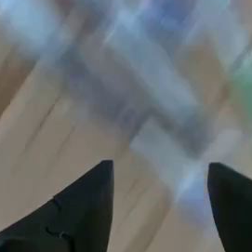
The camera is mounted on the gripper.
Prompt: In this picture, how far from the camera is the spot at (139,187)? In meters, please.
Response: 0.166 metres

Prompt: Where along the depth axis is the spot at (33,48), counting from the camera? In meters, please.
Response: 0.149 metres

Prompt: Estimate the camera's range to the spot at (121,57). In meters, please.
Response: 0.161 metres

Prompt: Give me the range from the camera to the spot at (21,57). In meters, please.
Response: 0.148 metres

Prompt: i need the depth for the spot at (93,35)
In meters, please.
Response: 0.156 metres

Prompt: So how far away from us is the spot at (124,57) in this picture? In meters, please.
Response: 0.161 metres

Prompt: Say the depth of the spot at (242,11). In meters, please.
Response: 0.180 metres

